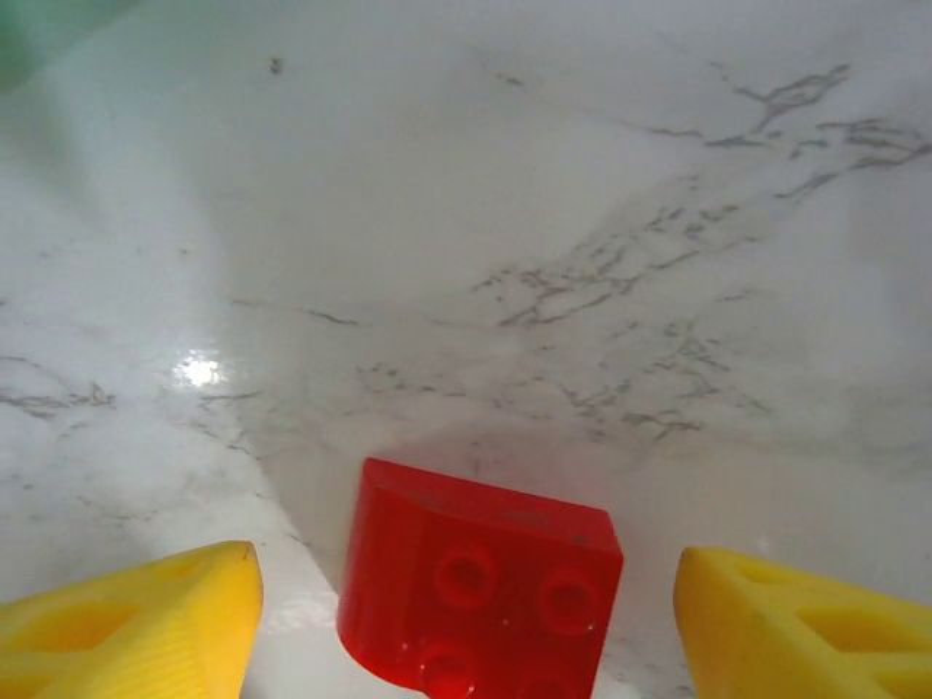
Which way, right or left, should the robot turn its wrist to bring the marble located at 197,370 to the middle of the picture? Left.
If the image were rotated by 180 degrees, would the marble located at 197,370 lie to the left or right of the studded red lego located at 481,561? Right.
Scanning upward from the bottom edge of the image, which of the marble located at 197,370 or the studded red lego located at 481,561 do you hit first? The studded red lego.
